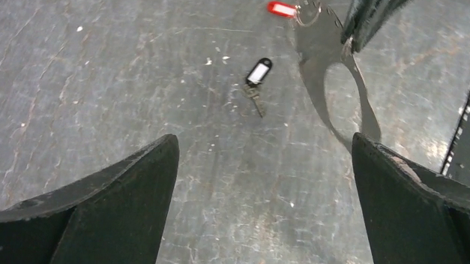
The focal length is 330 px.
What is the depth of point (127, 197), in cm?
9.5
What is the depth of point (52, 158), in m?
0.444
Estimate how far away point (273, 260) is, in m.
0.413
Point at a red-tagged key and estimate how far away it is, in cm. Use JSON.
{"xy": [279, 8], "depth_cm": 47.2}
